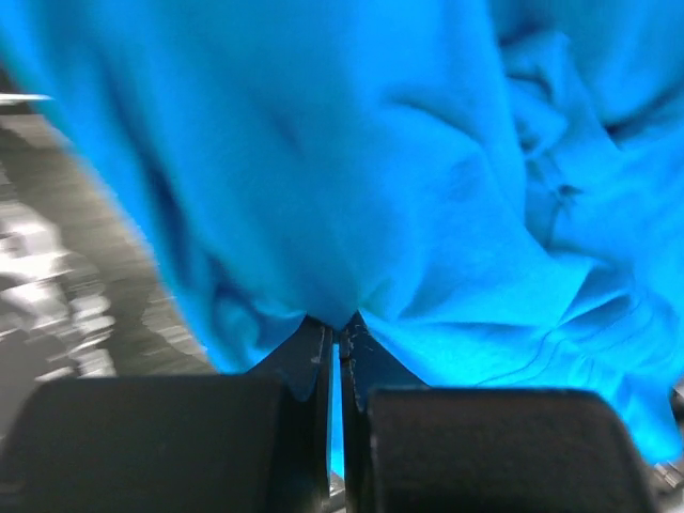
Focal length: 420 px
- Which of the surface at 150,174 or the surface at 472,327 is the shorter distance from the camera?
- The closer one is the surface at 150,174.
- Which is nearer to us in this shot, the surface at 494,438 or the surface at 561,171?
- The surface at 494,438 is nearer.
- Is distance camera to the teal-blue t-shirt @ 429,192 smaller than 11 inches?
- Yes
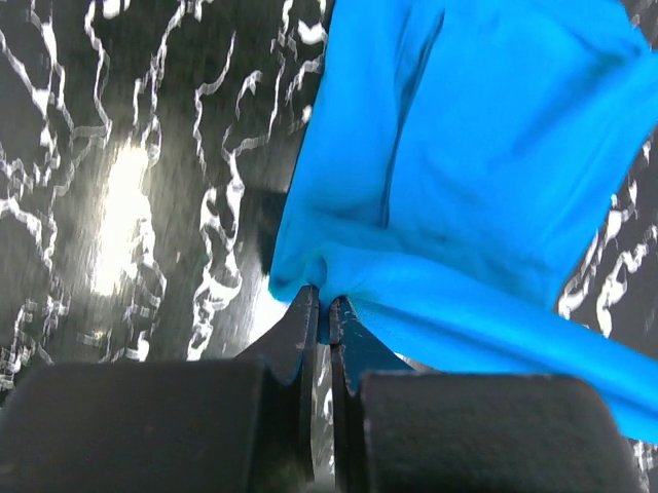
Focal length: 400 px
- Which of the surface at 205,160 or the surface at 596,299 is the shorter distance from the camera?
- The closer one is the surface at 205,160.
- Which is nearer to us in this shot, the surface at 39,171 or the cloth @ 463,185?
- The surface at 39,171 is nearer.
- Is distance camera to the surface at 48,244 smaller than 19 inches?
- Yes
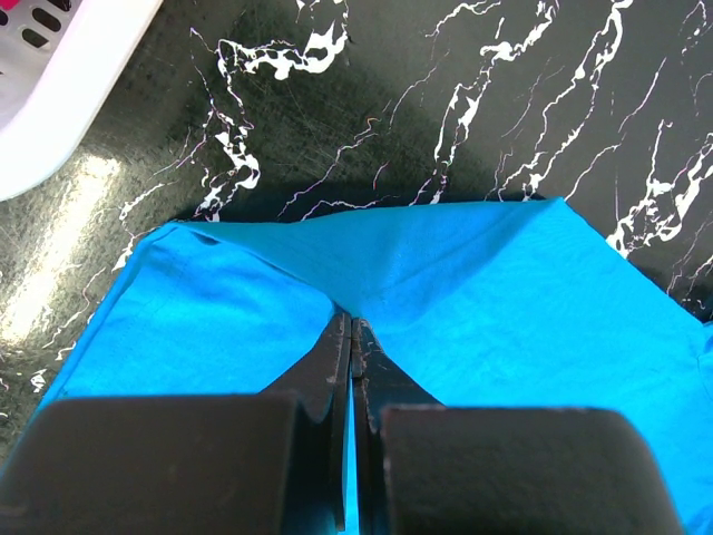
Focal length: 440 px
- Which of the surface at 231,20 or the blue cloth @ 368,269 is the shorter distance from the camera?
- The closer one is the surface at 231,20.
- Which is nearer to us in this shot, the surface at 638,397 or the surface at 616,276?
- The surface at 616,276 is nearer.
- Is distance camera to the surface at 591,157 smaller than 24 inches?
- Yes
